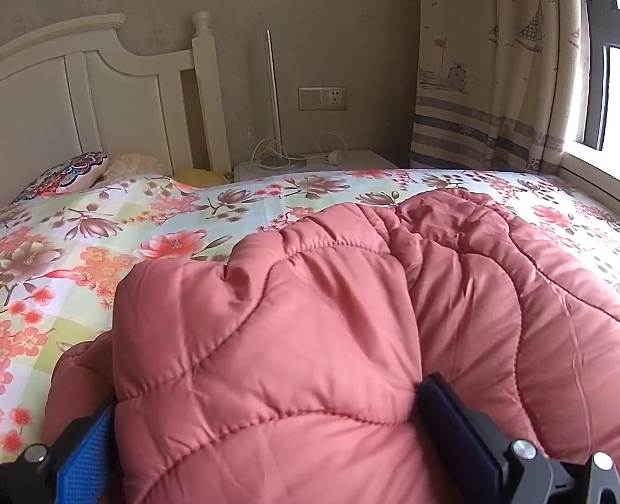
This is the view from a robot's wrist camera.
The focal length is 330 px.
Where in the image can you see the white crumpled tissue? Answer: Not visible.
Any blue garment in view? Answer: Nope.
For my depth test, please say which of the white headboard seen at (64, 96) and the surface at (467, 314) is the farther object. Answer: white headboard seen at (64, 96)
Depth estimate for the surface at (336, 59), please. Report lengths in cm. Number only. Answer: 100.1
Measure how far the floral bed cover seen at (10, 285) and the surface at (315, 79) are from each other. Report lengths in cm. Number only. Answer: 105.9
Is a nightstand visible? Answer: Yep.
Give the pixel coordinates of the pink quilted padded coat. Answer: (334, 312)
